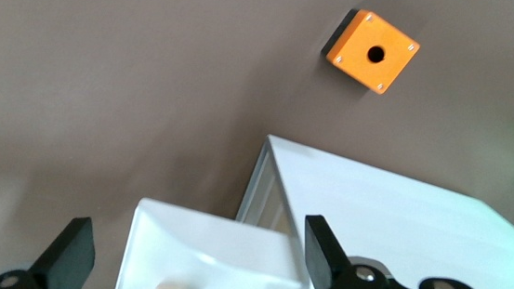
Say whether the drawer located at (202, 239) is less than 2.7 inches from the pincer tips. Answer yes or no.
no
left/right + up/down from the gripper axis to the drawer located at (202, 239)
left: 0.2 inches / down: 3.2 inches
